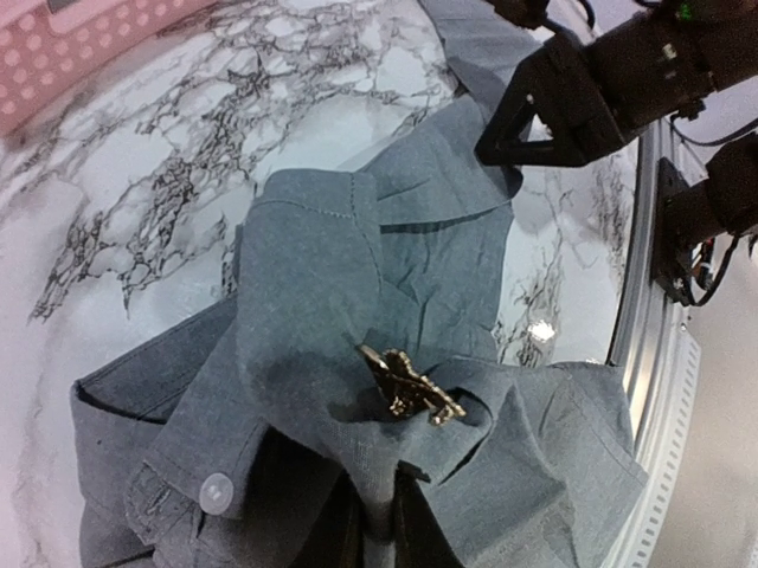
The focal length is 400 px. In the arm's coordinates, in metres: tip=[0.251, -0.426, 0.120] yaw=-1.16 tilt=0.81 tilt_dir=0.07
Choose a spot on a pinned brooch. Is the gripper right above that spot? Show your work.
Pinned brooch: at (411, 388)
Where the gripper would land: (306, 446)
Gap right in the picture: about 0.008 m
Gap up in the picture: about 0.025 m
Picture right, in the arm's axes = (cos(yaw), sin(yaw)) = (cos(-1.16), sin(-1.16)) = (0.399, -0.917)
Picture up, in the arm's axes = (-sin(yaw), cos(yaw)) = (0.917, 0.399)
Move = gap right * picture right + gap up * picture up = 0.008 * (0.399, -0.917) + 0.025 * (0.917, 0.399) = (0.026, 0.003) m
Goal = tip + move = (0.251, -0.426) + (0.026, 0.003) = (0.277, -0.423) m
Length of the move = sqrt(0.026^2 + 0.003^2) = 0.026 m
Lined up (within 0.02 m)? 0.026 >= 0.02, so no
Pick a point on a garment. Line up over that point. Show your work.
Garment: at (333, 262)
Where the gripper would land: (306, 446)
Gap right in the picture: about -0.005 m (as if seen from straight overhead; perspective puts the point's pixel right of the landing spot)
Gap up in the picture: about 0.070 m
Picture right, in the arm's axes = (cos(yaw), sin(yaw)) = (cos(-1.16), sin(-1.16)) = (0.399, -0.917)
Picture up, in the arm's axes = (-sin(yaw), cos(yaw)) = (0.917, 0.399)
Move = gap right * picture right + gap up * picture up = -0.005 * (0.399, -0.917) + 0.070 * (0.917, 0.399) = (0.062, 0.033) m
Goal = tip + move = (0.251, -0.426) + (0.062, 0.033) = (0.313, -0.393) m
Length of the move = sqrt(0.062^2 + 0.033^2) = 0.070 m
Already lined up (within 0.02 m)? 0.070 >= 0.02, so no
